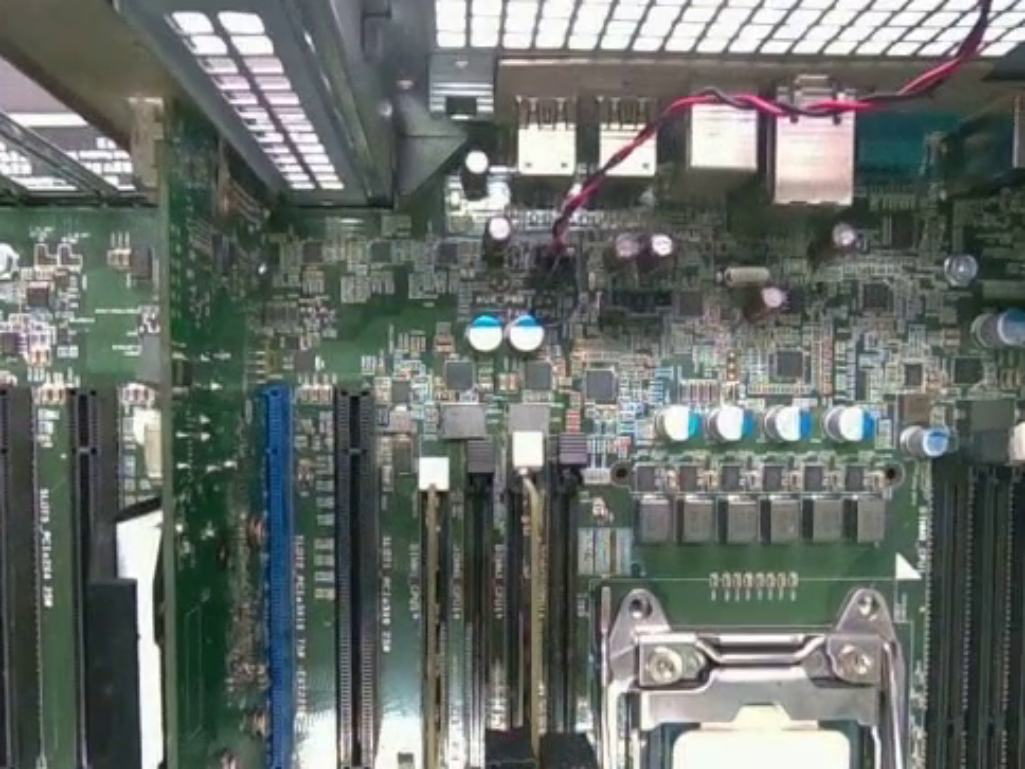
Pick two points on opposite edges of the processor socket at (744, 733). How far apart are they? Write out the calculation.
Physical span ~ 7.5 cm
Edges: (600, 735), (907, 732)
Span in the image = sqrt((907 - 600)**2 + (735 - 732)**2) = 307 px
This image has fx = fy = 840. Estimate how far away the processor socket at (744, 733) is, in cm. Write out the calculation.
Distance from the camera = focal length * physical span / span in the image = 840 * 7.5 / 307 = 20.5 cm
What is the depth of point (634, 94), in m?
0.18
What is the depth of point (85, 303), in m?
0.20
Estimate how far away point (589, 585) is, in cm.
20.3
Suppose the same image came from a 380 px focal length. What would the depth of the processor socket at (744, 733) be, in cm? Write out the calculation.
Distance from the camera = focal length * physical span / span in the image = 380 * 7.5 / 307 = 9.3 cm
